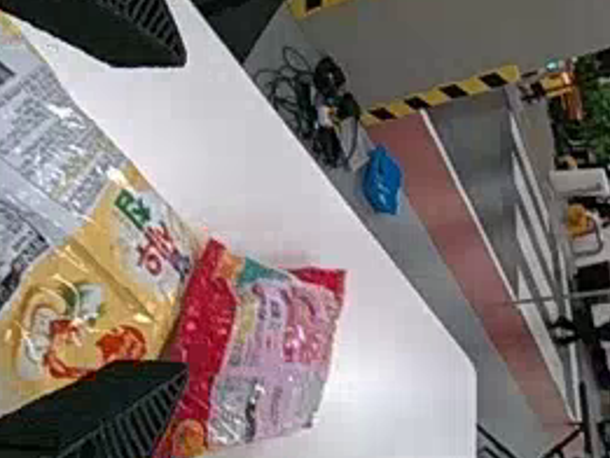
the surface at <440, 162> camera distance: 3.06 metres
3D distance between the surface at <139, 101> and the surface at <316, 26>: 1.94 metres
more distant: the surface at <536, 232> or the surface at <139, 101>: the surface at <536, 232>
the surface at <316, 26> distance from viewpoint: 2.22 metres
camera range to the surface at <333, 3>: 2.10 metres
the surface at <520, 218>/the surface at <513, 66> farther from lens: the surface at <520, 218>
